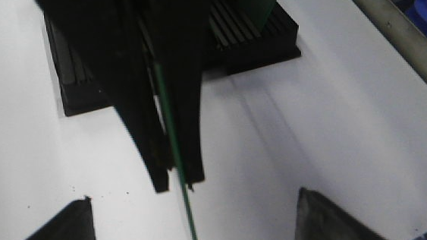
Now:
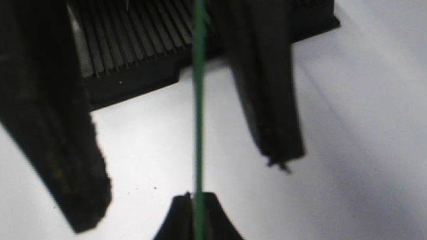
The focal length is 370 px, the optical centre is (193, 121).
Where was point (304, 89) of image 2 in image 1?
[267, 110]
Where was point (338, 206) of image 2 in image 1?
[290, 215]
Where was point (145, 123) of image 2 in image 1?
[120, 131]
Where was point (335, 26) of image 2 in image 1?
[297, 55]
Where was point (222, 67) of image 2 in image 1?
hidden
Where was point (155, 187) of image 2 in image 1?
[127, 193]
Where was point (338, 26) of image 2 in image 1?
[299, 55]
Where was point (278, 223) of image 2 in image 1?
[238, 229]
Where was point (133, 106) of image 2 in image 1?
[110, 114]
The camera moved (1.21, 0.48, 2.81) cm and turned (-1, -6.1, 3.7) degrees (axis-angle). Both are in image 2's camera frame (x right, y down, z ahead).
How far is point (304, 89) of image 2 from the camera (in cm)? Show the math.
In image 1: (267, 110)
Lens distortion: small
With the camera's turn undone = (267, 110) rotated by (1, 6.1, -3.7) degrees = (308, 97)
Disparity in y = 97 - 89 = 8 px, too small to triangulate
Depth ≈ 33.2 cm
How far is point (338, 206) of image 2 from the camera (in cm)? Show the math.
In image 1: (290, 215)
Lens distortion: small
With the camera's turn undone = (290, 215) rotated by (1, 6.1, -3.7) degrees = (339, 203)
Disparity in y = 203 - 206 = -3 px, too small to triangulate
Depth ≈ 27.6 cm
